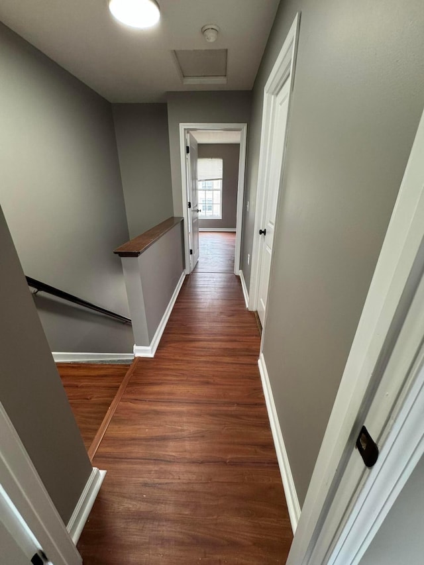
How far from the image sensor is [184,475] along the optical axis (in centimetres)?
110

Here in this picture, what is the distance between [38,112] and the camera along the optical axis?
199 cm

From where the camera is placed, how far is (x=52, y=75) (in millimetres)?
2098

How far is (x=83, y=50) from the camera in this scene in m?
1.94

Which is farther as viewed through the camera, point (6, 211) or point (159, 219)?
point (159, 219)

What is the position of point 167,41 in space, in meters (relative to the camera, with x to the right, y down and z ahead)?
(-0.37, -2.01, 1.79)

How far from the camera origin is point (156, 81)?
2.47 meters

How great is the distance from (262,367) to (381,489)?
1270mm

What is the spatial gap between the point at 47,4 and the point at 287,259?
2.33m

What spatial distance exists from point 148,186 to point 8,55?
6.44ft

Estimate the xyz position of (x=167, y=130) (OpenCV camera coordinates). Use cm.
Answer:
(-68, -232, 328)

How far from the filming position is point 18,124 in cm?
183

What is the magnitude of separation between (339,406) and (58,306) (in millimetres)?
2696

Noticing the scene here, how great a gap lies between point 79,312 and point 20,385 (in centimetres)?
229

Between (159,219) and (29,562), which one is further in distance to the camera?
(159,219)

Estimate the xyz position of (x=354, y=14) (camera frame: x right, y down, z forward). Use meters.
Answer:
(0.38, -0.71, 0.57)

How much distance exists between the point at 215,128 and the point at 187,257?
1781mm

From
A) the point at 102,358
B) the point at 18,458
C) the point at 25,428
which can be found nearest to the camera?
the point at 18,458

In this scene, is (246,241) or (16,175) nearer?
(16,175)

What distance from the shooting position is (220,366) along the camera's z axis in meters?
1.76

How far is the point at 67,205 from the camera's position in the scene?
238 centimetres

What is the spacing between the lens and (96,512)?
98 cm

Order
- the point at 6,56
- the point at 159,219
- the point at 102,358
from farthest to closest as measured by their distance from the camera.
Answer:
the point at 159,219
the point at 102,358
the point at 6,56
